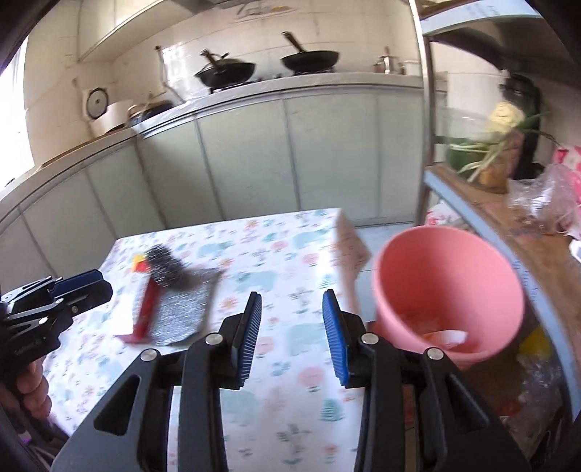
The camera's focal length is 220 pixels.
Input: Pixel <185, 75> closer than 0.6m to the lens?
Output: nope
Input: What's the camera depth reading for pixel <315, 130>?
Output: 0.859m
Input: quick q: pixel <198, 110> under 0.34m from the cam?
Output: nope
Input: Work out whether pixel <128, 202> or pixel <121, 241> is the more distant one.
Output: pixel <128, 202>
Input: the depth at pixel <435, 114>?
Output: 0.398m
Input: What distance separates pixel <288, 77> from the camera?
Output: 0.721m
Input: What's the spatial distance between pixel <288, 77> and pixel <121, 241>?
Output: 0.815m
